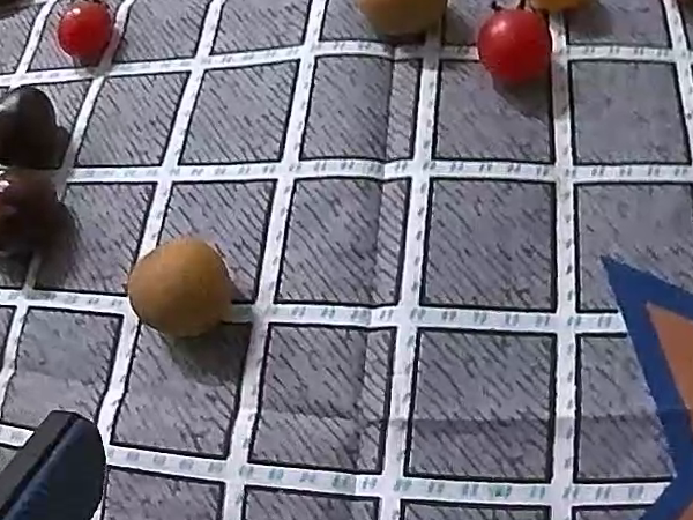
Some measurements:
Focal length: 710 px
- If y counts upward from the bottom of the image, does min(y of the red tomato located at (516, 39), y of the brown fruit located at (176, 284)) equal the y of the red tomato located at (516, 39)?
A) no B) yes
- A
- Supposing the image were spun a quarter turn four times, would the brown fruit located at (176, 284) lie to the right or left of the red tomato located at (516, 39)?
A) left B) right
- A
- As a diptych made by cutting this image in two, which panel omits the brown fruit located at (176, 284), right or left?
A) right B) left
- A
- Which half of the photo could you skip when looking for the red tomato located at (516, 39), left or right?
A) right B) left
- B
